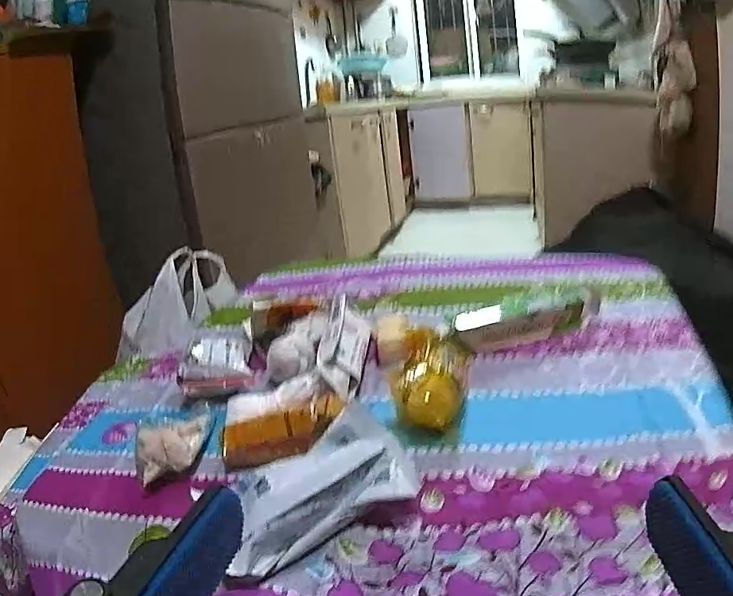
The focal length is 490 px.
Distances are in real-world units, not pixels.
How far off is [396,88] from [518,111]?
96.9 cm

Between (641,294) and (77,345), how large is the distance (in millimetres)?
1091

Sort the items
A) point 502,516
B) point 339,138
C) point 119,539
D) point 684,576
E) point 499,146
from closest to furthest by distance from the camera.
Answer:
point 684,576 < point 502,516 < point 119,539 < point 339,138 < point 499,146

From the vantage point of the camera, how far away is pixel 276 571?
239 millimetres

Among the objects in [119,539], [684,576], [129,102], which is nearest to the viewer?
[684,576]

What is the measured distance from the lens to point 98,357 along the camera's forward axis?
1027 mm

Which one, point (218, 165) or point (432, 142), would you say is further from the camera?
point (432, 142)

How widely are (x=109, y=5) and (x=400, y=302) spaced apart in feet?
3.382

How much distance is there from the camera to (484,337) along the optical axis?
0.422m

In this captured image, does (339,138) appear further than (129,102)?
Yes

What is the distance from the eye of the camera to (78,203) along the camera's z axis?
974 mm

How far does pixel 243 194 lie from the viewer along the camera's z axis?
118.6cm

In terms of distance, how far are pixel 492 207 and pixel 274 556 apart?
10.429 feet

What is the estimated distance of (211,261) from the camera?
98.0 centimetres

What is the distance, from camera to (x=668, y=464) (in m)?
0.255

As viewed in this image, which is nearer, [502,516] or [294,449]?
[502,516]

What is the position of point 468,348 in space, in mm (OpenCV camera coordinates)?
(90, 45, 423)

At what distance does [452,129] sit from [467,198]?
48.9cm

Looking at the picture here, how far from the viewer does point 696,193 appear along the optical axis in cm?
132.1

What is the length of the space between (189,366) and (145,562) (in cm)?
35.8

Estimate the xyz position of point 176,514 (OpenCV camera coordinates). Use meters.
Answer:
(-0.138, 0.144, 0.297)

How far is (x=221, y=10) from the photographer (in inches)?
39.88

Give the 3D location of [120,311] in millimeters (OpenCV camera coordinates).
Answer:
(-620, 18, 1109)
